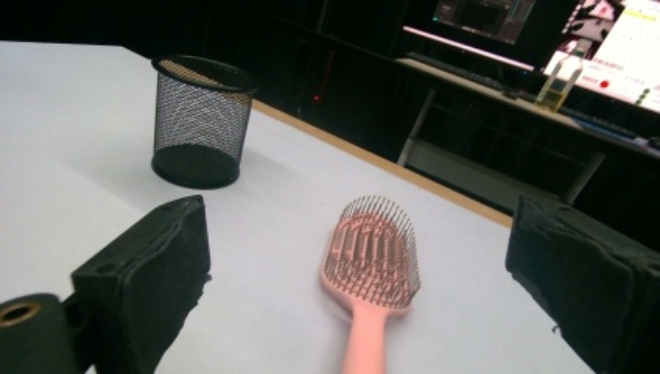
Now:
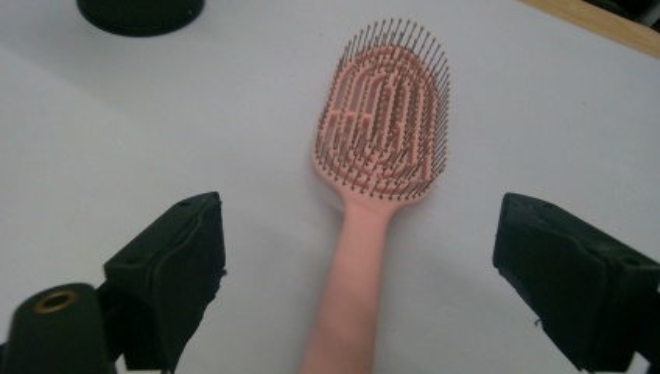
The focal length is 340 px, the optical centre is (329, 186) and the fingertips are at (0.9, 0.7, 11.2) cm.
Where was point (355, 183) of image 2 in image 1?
[358, 293]
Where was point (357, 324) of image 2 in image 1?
out of view
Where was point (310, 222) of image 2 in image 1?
[322, 324]
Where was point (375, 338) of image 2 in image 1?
out of view
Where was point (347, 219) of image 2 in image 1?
[355, 316]
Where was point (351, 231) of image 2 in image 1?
[358, 323]
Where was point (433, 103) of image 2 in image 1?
[404, 252]
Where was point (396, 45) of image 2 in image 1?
[377, 212]
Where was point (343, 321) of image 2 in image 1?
out of view
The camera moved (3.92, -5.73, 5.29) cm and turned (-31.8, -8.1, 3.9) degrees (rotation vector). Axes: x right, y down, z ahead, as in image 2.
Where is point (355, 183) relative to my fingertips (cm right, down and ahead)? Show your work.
Same point in image 1: (358, 293)
Lens distortion: small
Corrected for the turn = (358, 293) rotated by (31.8, 8.1, -3.9) degrees = (409, 95)
Shift in y = 95 - 183 = -88 px
Pixels from centre = 95 - 186 = -91 px
Depth = (focal length * move down - pixels from centre * move ahead) / shift = (340 * (-5.73) - (-91) * 5.29) / (-88) = (-1948.2 - (-481.39)) / (-88) = -1466.81 / (-88) = 16.7 cm
Right of the camera = (x - centre x) * depth / focal length = (355 - 329) * 16.7 / 340 = 1.3 cm
Down from the camera = (y - centre y) * depth / focal length = (183 - 186) * 16.7 / 340 = -0.1 cm
From the fingertips = (right, down, depth) - fingertips = (1.3, -0.1, 16.7) - (0.9, 0.7, 11.2) = (0.4, -0.8, 5.5) cm
Between the fingers? no
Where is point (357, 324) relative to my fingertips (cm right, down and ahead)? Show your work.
Same point in image 1: out of view, so can't triangulate
Depth ≈ 13.8 cm
Right of the camera = (x - centre x) * depth / focal length = (357 - 329) * 13.8 / 340 = 1.1 cm
Down from the camera = (y - centre y) * depth / focal length = (324 - 186) * 13.8 / 340 = 5.6 cm
From the fingertips = (right, down, depth) - fingertips = (1.1, 5.6, 13.8) - (0.9, 0.7, 11.2) = (0.2, 4.9, 2.6) cm
Between the fingers? no
